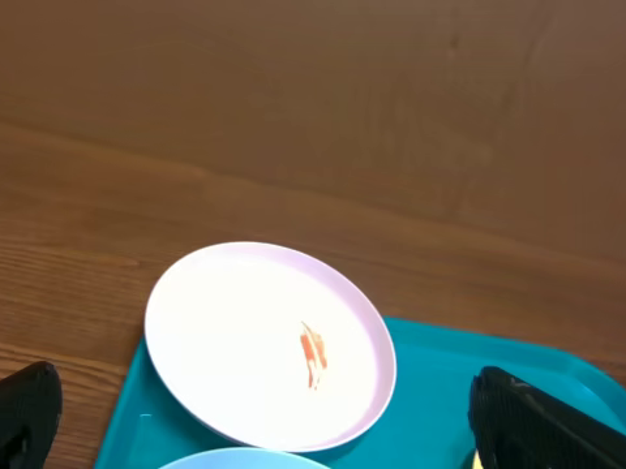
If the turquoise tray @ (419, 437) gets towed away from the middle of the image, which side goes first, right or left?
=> right
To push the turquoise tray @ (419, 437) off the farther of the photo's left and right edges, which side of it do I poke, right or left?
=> right
